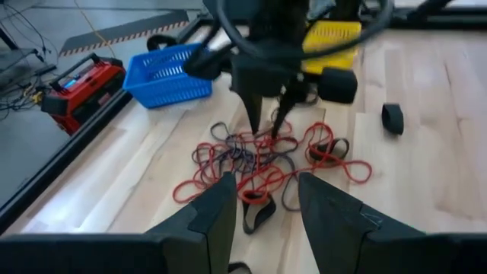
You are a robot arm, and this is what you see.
From the wrist camera, does the blue basket at (160, 84) show up left or right of the gripper? left
I need the approach-axis distance from the fingertips to the blue basket at (160, 84). Give it in centimeters. Digits only. 31.4
